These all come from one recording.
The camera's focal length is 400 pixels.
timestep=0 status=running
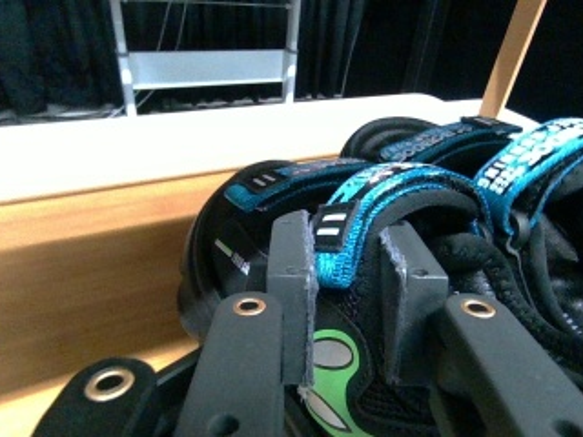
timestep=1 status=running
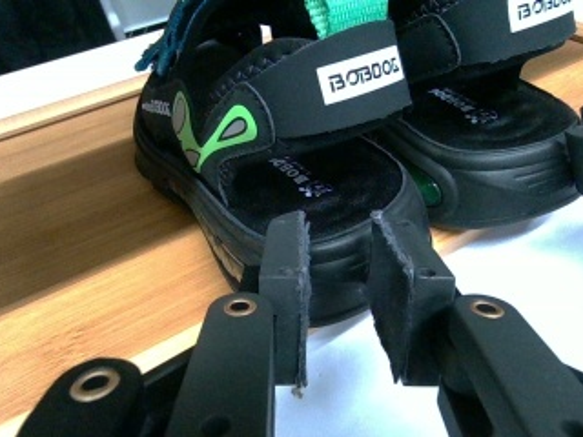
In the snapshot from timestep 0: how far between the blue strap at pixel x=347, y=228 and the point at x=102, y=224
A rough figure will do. My estimate is 7 inches.
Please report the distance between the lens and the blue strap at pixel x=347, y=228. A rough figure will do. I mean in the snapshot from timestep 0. Maybe 4 inches.
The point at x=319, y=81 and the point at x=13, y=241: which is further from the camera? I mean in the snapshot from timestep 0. My answer is the point at x=319, y=81.
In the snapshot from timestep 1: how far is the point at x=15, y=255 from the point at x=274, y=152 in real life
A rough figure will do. That's roughly 5 inches.
